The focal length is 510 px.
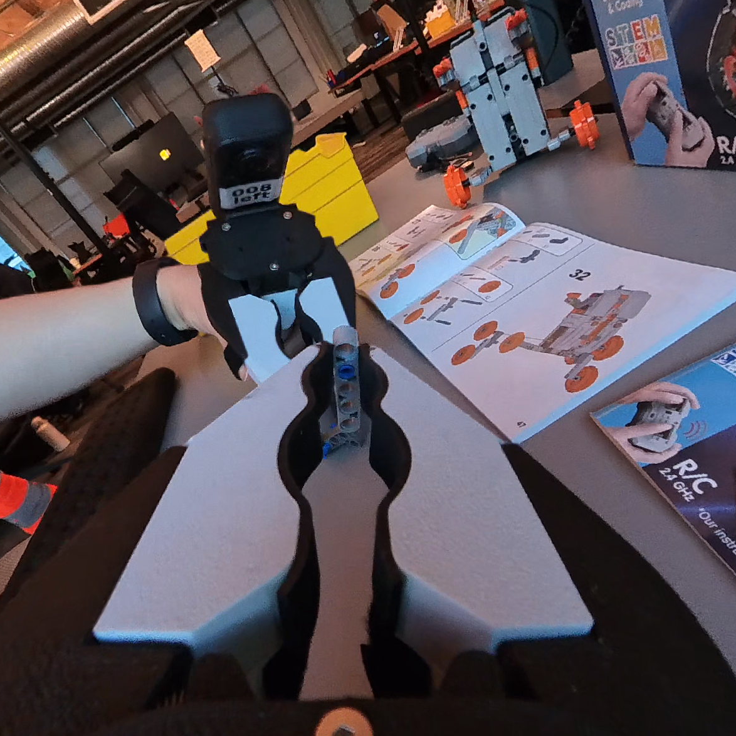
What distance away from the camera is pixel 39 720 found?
53 millimetres

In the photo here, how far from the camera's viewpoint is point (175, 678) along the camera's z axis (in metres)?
0.06

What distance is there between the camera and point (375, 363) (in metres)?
0.12

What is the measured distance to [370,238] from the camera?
0.58m

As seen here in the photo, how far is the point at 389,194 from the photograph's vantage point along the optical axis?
2.287 feet

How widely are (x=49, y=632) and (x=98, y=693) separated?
0.039ft

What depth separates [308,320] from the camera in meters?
0.30

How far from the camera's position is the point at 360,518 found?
0.23 meters

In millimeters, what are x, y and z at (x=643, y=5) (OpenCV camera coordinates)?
(148, -196, 289)

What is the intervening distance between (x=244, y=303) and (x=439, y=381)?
4.85 inches

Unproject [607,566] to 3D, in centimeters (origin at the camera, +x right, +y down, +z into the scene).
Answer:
(3.4, 2.8, 7.2)

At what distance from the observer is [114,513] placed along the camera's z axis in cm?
7.9

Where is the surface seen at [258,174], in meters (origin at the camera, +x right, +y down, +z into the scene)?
(-0.062, -0.107, 0.286)

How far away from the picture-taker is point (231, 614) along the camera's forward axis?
6.4 cm
